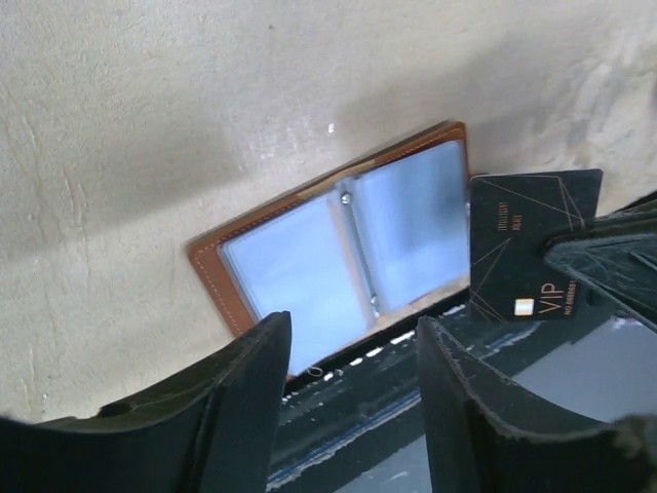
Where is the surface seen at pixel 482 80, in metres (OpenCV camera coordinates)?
(0.088, -0.094, 0.242)

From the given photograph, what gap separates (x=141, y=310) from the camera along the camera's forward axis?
8.19 inches

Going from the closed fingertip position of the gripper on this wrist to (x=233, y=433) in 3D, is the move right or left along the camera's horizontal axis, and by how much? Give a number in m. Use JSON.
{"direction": "left", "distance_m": 0.027}

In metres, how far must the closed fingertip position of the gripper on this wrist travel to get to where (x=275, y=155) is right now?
0.09

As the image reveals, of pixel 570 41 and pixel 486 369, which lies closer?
pixel 486 369

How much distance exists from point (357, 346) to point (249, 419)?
0.19 metres

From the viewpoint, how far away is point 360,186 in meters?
0.22

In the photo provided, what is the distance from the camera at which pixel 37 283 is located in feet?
0.60

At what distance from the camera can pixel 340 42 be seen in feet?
0.65

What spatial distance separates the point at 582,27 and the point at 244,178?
9.06 inches

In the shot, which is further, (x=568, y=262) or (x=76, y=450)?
(x=568, y=262)

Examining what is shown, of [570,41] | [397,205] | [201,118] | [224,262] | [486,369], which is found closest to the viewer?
[486,369]

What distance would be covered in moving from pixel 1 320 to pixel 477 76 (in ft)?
0.82

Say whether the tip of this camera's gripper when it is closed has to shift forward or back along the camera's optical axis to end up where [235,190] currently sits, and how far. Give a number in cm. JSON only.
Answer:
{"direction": "forward", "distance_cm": 5.7}

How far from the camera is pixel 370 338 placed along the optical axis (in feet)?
0.95

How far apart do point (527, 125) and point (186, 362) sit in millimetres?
245

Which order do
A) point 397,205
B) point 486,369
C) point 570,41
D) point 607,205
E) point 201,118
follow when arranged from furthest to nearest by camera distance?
point 607,205 → point 570,41 → point 397,205 → point 201,118 → point 486,369

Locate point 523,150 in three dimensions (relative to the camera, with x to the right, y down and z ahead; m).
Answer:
(0.129, -0.064, 0.281)

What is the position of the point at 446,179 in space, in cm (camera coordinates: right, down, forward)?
(6.5, -3.7, 23.6)

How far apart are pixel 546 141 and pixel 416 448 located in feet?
0.85

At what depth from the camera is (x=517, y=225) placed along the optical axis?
0.19 m

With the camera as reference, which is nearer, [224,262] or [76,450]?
[76,450]

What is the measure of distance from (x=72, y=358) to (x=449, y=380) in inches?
7.07

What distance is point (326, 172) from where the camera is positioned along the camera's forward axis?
22.1cm

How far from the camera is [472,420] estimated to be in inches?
2.64

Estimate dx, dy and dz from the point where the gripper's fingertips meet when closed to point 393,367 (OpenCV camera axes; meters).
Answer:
(0.038, 0.059, 0.156)

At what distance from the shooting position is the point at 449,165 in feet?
0.76
